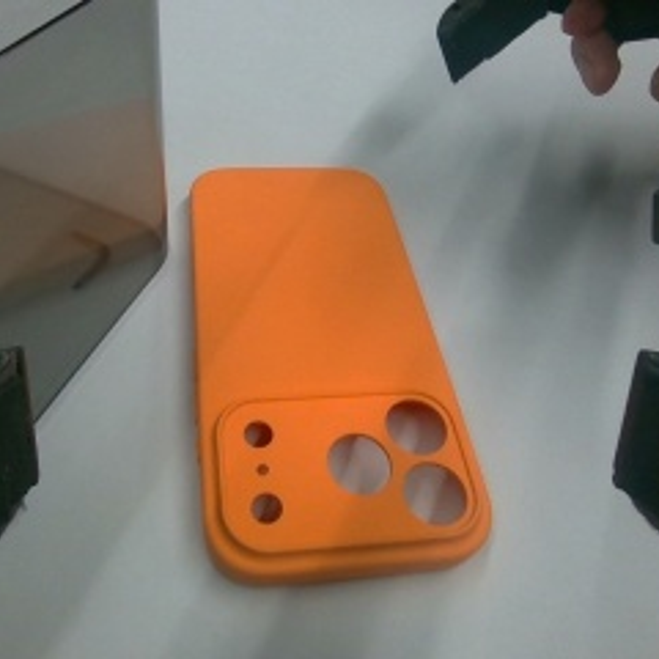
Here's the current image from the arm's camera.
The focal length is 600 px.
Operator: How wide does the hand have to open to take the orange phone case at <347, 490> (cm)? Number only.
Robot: 7.2
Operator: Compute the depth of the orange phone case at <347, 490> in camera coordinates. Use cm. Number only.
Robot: 16.1
